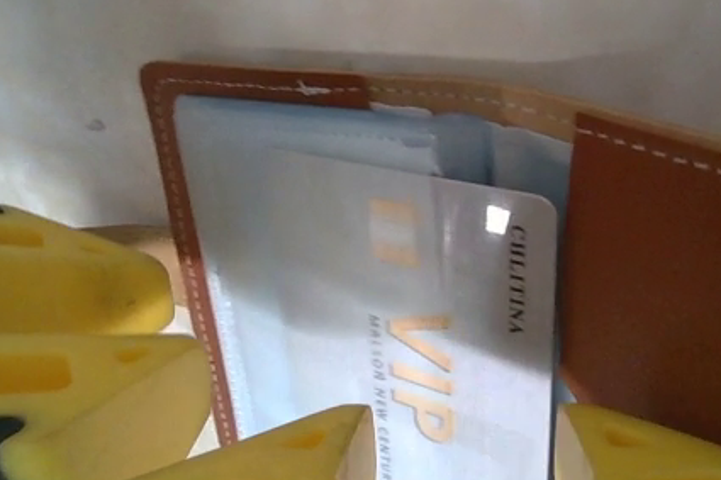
What is the projected distance from the fingertips to the pale credit card near (462, 279) along the approach direction in millimeters? -> Around 19 millimeters to go.
How do I reposition the tool tip sideways and up or down so it's aimed at the pale credit card near (462, 279) in millimeters? -> The move is 0 millimeters left and 13 millimeters up.
